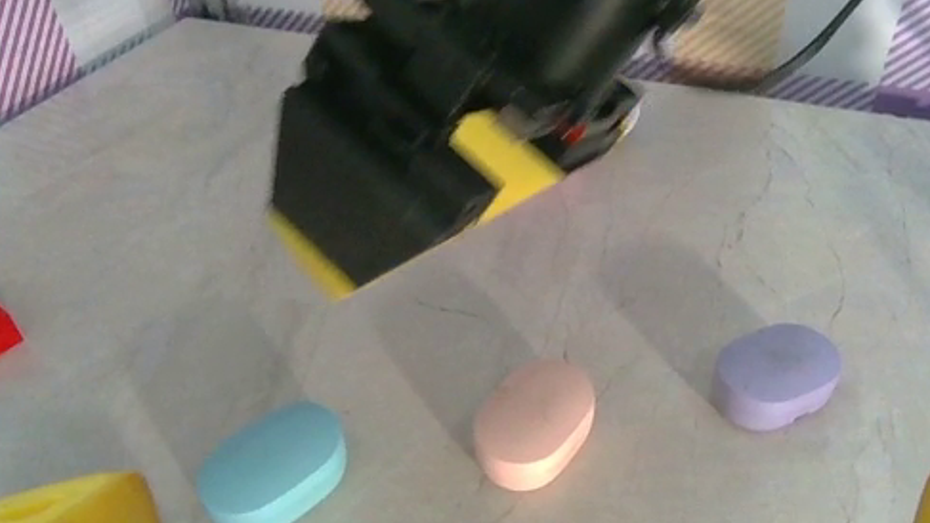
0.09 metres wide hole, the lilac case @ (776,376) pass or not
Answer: yes
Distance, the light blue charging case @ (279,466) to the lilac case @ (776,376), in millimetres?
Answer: The distance is about 211 millimetres.
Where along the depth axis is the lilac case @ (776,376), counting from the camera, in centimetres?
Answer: Somewhere near 32.7 centimetres.
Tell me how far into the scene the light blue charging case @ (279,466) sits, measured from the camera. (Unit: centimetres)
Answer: Estimated at 29.2 centimetres.
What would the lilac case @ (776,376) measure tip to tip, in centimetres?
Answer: I make the lilac case @ (776,376) about 6.0 centimetres.
